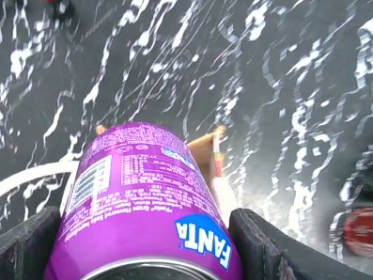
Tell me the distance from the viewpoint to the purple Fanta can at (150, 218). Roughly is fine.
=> 10 cm
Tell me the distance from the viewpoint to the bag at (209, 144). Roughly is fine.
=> 37 cm
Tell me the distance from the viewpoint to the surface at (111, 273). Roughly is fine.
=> 9 cm
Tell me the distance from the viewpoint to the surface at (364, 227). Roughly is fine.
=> 42 cm
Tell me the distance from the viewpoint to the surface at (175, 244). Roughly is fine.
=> 10 cm
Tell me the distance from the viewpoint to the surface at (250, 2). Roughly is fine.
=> 55 cm
